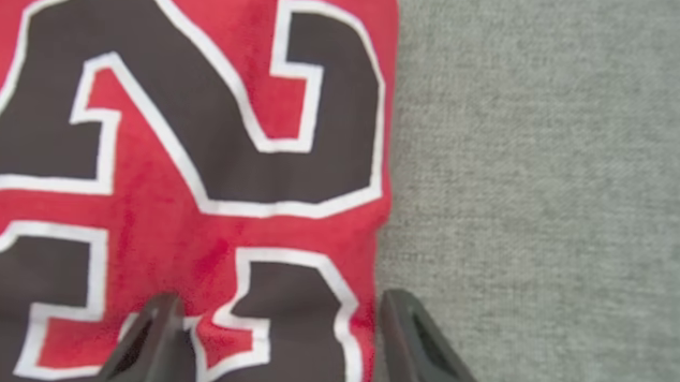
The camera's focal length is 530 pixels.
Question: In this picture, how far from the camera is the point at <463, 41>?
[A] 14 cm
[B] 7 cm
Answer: A

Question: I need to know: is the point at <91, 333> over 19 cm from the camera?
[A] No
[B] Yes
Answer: A

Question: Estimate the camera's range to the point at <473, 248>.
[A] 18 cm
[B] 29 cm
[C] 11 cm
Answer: C

